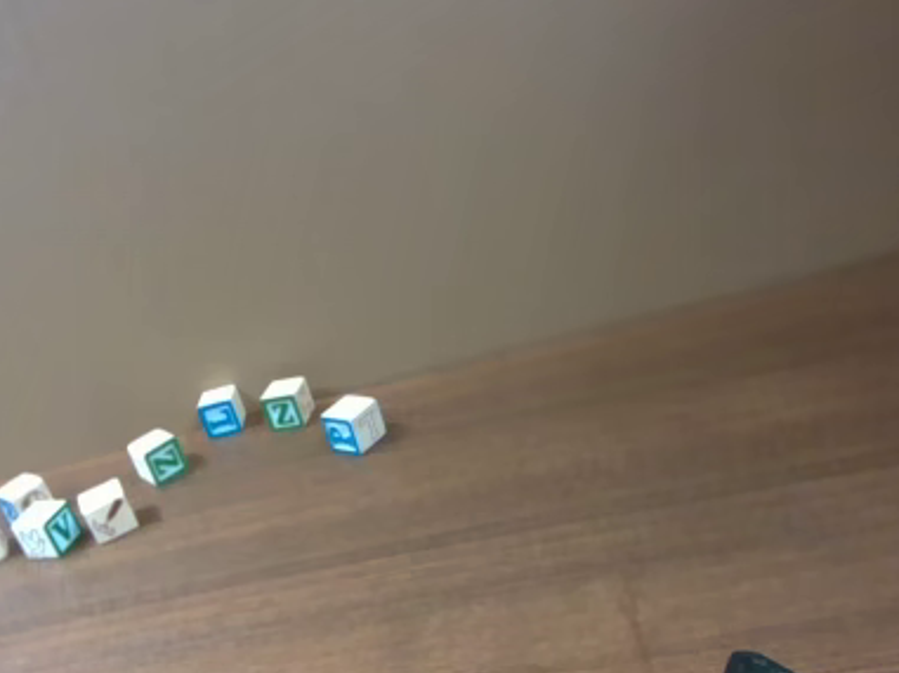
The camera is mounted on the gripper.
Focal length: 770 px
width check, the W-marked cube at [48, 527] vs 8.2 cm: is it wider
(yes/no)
no
